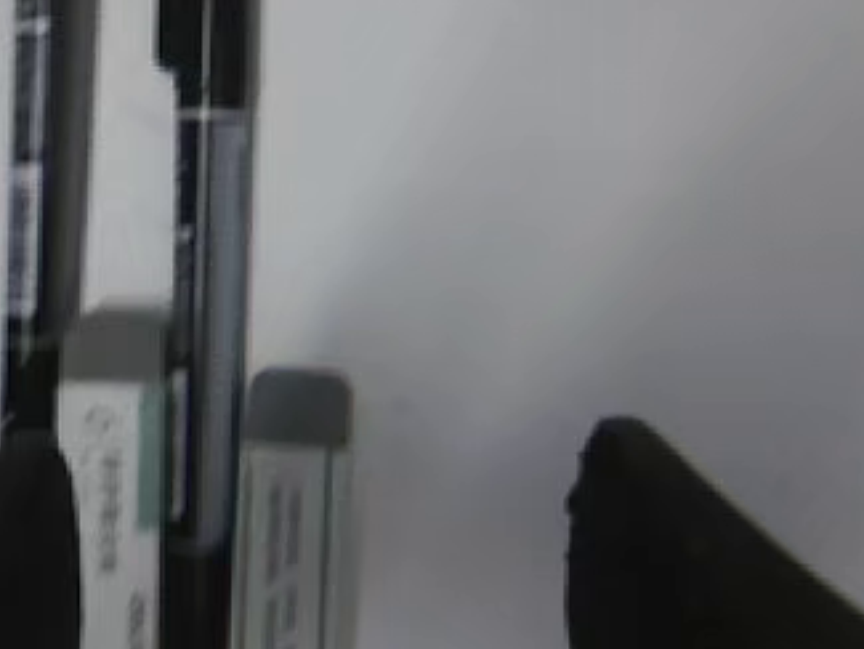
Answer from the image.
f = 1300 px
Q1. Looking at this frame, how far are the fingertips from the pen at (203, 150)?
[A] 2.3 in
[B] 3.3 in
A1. [B] 3.3 in

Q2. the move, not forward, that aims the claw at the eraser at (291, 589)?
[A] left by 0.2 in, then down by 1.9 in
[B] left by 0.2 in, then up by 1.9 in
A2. [A] left by 0.2 in, then down by 1.9 in

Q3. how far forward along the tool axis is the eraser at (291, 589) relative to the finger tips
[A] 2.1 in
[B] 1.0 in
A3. [A] 2.1 in

